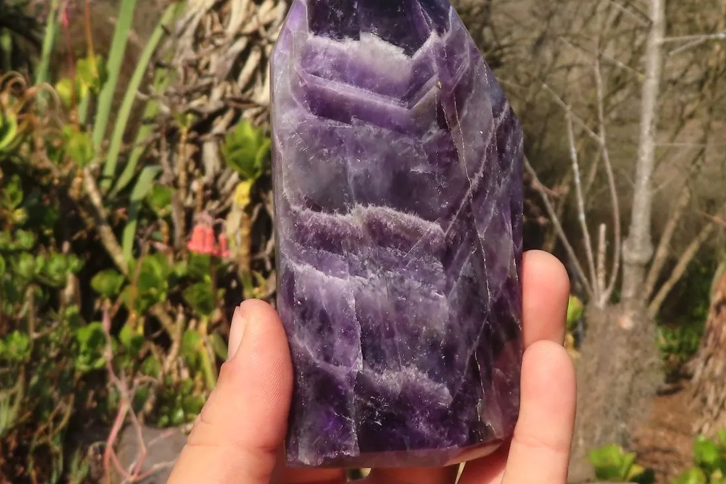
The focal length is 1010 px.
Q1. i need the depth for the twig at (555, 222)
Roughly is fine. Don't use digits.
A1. two hundred seventeen centimetres

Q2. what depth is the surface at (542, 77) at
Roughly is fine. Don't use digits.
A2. two hundred ninety-nine centimetres

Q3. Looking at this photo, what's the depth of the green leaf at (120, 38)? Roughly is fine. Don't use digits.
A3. one hundred seventy-eight centimetres

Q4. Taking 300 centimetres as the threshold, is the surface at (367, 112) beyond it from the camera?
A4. no

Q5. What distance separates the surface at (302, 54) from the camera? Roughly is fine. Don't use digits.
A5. one hundred thirteen centimetres

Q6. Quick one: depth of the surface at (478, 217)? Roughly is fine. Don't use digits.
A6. one hundred fourteen centimetres

